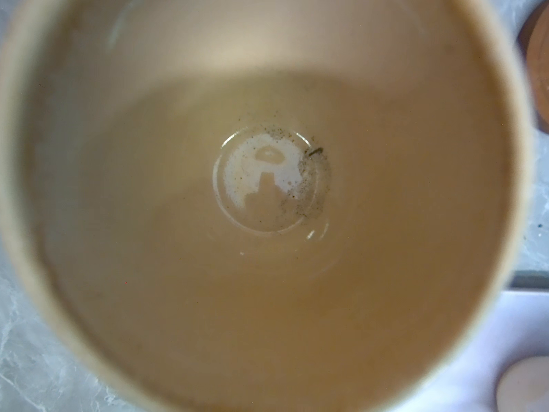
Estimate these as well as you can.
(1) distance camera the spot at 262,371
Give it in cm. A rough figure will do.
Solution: 7 centimeters.
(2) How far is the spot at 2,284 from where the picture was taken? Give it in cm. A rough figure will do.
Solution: 20 centimeters.
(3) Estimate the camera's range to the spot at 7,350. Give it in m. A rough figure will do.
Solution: 0.21 meters.
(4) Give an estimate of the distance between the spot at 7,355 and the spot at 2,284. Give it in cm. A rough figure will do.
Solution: 7 centimeters.
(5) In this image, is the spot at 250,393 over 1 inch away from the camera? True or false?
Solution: True.
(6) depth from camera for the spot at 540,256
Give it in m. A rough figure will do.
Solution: 0.21 meters.
